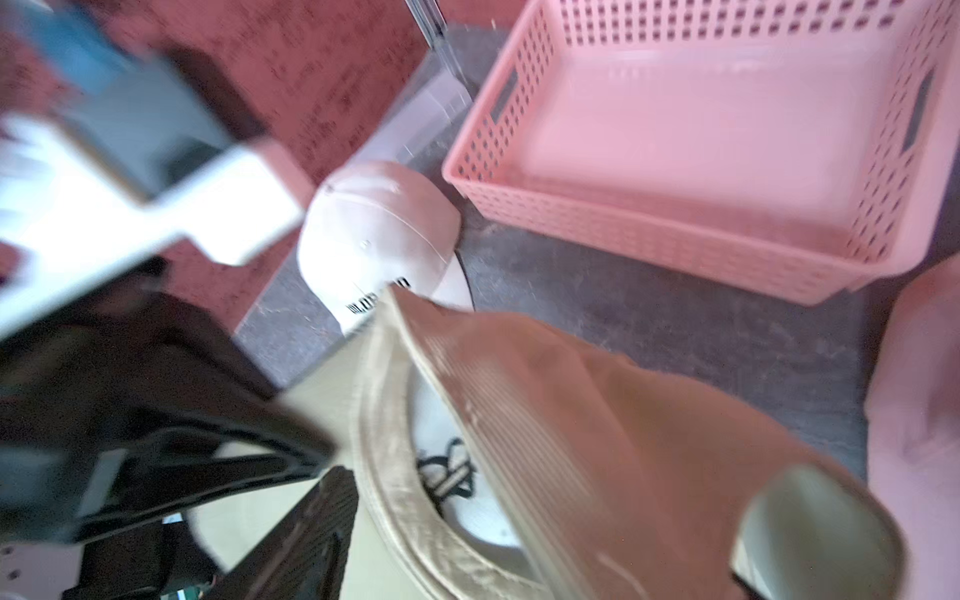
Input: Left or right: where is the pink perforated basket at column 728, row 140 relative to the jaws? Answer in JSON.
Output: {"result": "right"}
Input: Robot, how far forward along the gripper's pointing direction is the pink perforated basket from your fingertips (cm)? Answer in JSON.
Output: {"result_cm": 28.4}
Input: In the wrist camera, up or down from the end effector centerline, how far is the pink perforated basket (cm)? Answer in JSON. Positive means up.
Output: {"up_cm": 6.7}
